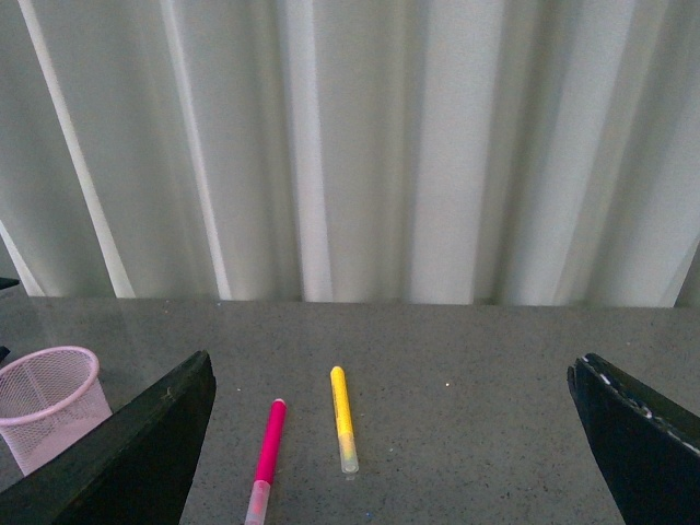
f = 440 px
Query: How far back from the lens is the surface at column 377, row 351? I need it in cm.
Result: Looks like 55.3 centimeters.
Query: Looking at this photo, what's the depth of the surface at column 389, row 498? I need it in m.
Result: Estimated at 0.379 meters.
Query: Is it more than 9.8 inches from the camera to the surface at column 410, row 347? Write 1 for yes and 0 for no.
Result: 1
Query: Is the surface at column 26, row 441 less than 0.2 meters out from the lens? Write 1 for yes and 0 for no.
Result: 0
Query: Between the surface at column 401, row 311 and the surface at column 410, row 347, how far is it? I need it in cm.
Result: My estimate is 8.2 centimeters.
